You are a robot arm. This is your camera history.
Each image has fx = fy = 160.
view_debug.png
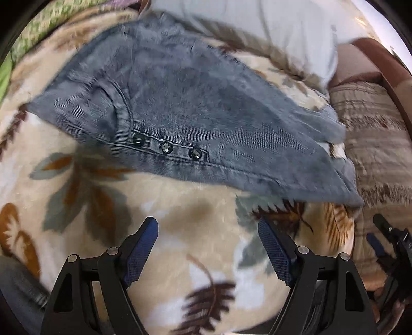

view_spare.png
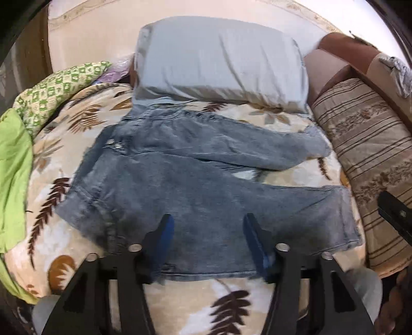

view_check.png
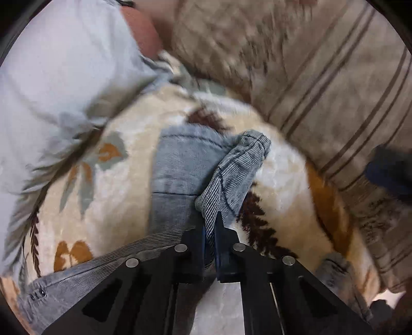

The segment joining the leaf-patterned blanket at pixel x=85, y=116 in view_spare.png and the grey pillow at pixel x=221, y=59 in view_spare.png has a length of 478 mm.
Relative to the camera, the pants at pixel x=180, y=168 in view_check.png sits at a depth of 146 mm.
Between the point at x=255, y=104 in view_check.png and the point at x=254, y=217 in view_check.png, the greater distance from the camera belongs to the point at x=255, y=104 in view_check.png.
